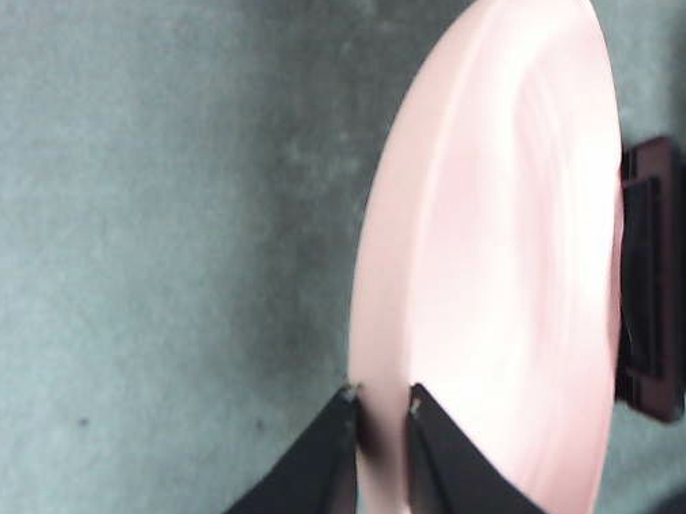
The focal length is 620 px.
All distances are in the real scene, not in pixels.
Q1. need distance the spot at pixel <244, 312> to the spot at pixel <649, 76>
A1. Estimated: 22.7 centimetres.

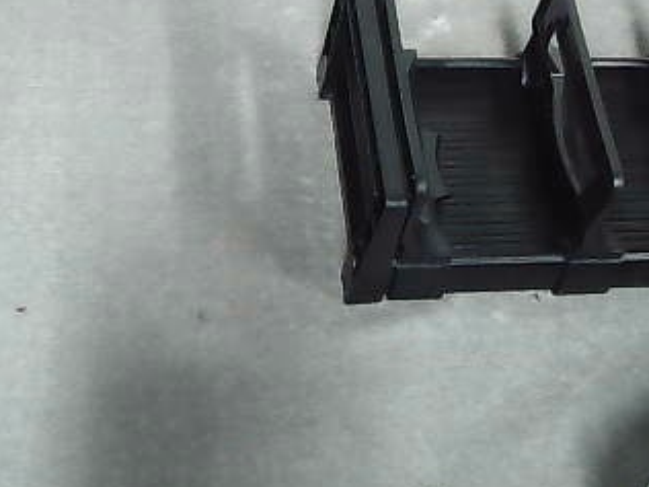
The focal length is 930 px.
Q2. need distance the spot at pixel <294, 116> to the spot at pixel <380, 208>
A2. Estimated: 11.5 centimetres.

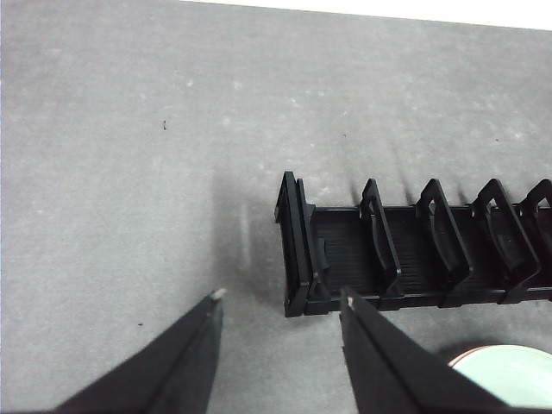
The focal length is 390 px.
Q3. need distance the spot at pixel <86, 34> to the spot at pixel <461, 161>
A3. Estimated: 56.4 centimetres.

